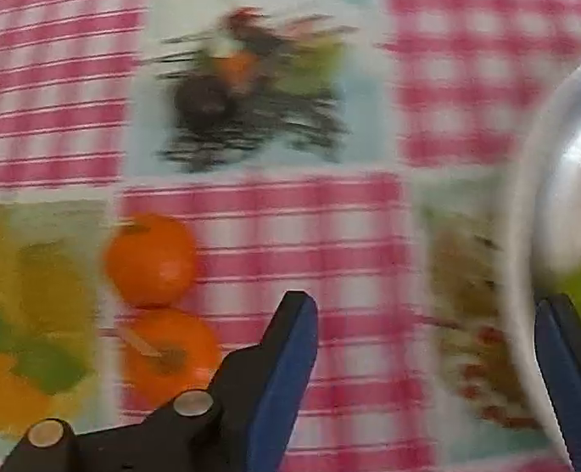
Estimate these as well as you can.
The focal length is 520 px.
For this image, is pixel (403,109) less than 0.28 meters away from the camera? Yes
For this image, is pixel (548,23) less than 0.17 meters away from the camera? No
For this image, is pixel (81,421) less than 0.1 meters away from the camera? No
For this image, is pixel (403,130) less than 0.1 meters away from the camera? No
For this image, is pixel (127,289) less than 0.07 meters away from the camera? No
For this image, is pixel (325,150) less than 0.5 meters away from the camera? Yes
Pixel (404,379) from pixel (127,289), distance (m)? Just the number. 0.105
